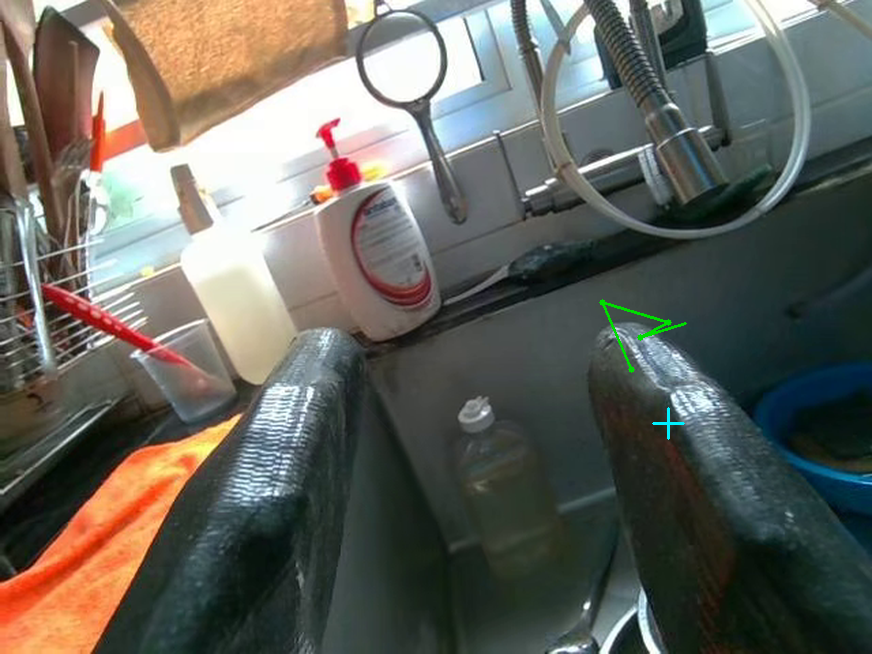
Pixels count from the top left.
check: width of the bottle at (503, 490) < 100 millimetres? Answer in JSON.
{"value": true}
